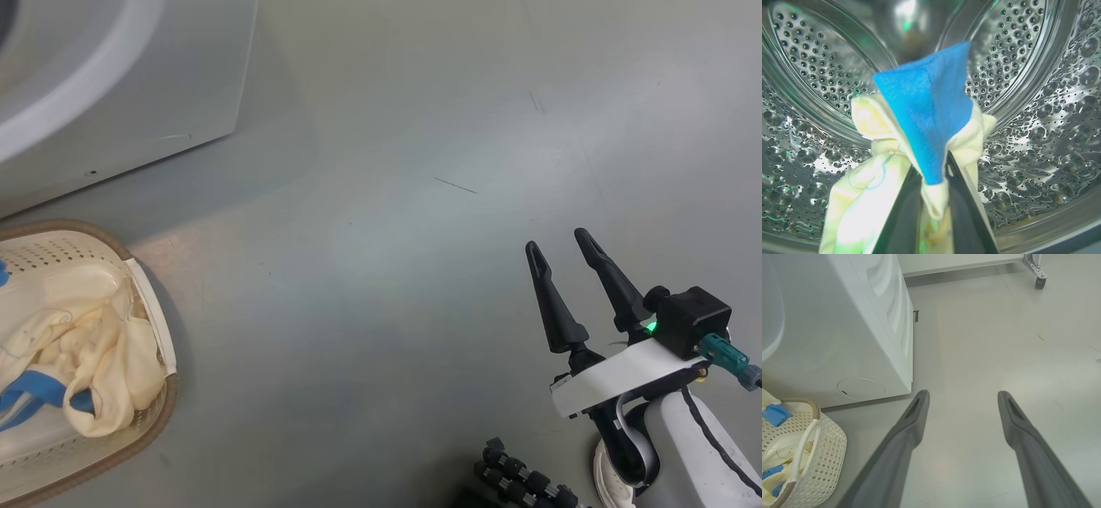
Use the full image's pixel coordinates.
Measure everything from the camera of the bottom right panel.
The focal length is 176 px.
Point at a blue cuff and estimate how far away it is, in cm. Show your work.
Pixel: (775, 414)
Opposite edges: (767, 406), (783, 422)
Apparent size = sqrt((783 - 767)**2 + (422 - 406)**2) = 23 px
True size ~ 4.1 cm
Distance from the camera = focal length * true size / apparent size = 176 * 4.1 / 23 = 31.4 cm
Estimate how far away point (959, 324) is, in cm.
62.6
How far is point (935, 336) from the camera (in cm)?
59.9
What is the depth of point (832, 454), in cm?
34.0
